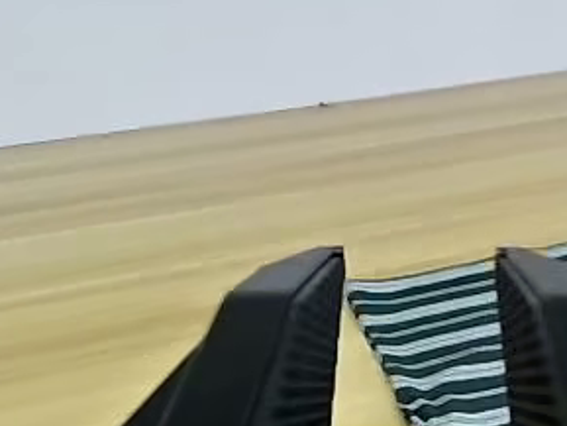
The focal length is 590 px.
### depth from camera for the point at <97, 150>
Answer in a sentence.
The distance from the camera to the point at <97, 150> is 783 mm.

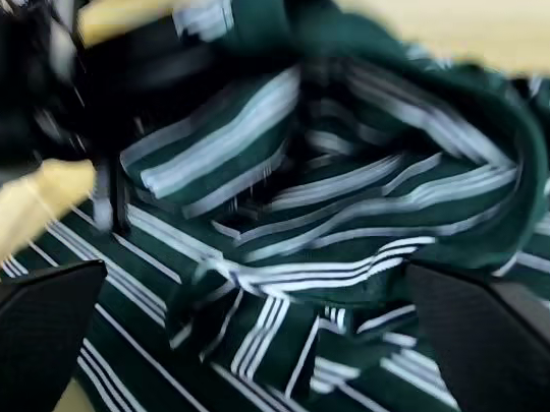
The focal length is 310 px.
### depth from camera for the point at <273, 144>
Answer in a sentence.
The distance from the camera to the point at <273, 144> is 140 mm.

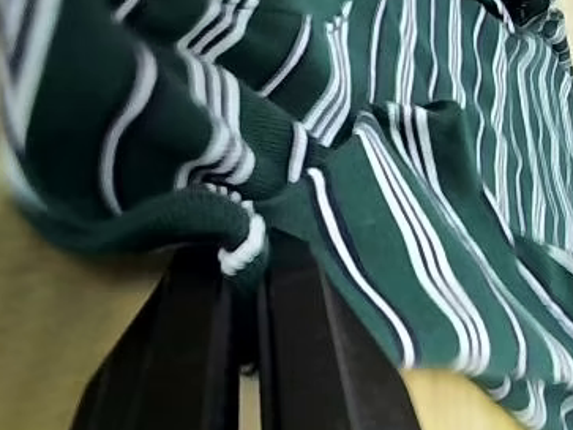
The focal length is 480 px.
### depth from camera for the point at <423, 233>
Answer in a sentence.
The distance from the camera to the point at <423, 233> is 152 mm.

